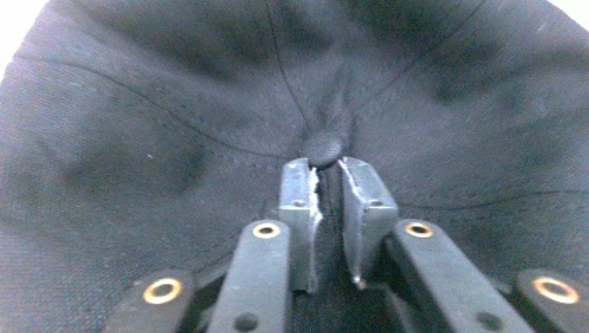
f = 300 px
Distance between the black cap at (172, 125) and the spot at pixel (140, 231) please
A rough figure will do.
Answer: ~5 cm
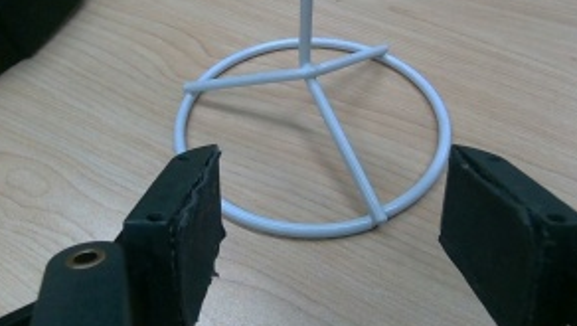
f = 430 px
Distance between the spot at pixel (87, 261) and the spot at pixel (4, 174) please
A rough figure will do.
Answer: ~17 cm
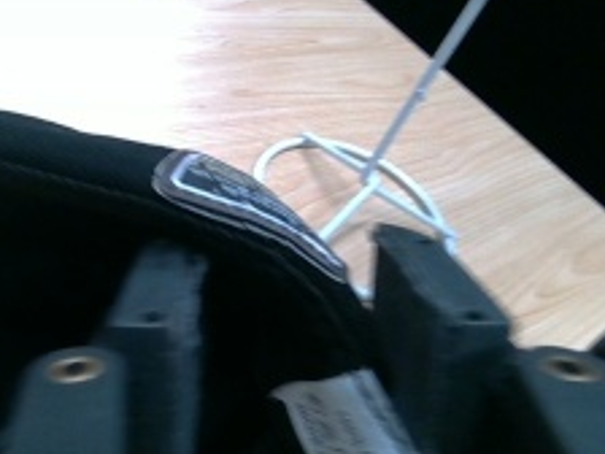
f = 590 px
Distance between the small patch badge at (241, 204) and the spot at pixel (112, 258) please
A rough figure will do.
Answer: ~4 cm
